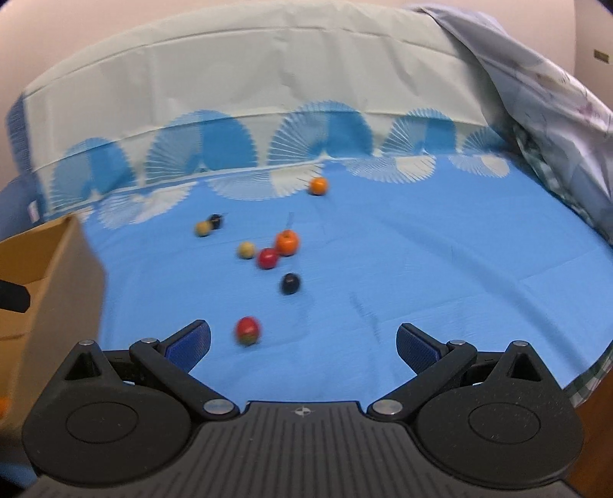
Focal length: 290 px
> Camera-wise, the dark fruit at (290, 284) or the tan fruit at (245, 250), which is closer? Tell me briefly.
Pretty sure it's the dark fruit.
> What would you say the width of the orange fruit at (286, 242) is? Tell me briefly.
My estimate is 3.8 centimetres.
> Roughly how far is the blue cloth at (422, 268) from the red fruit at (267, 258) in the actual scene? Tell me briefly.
Roughly 22.7 centimetres in a straight line.
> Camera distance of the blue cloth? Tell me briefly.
39.9 centimetres or so.
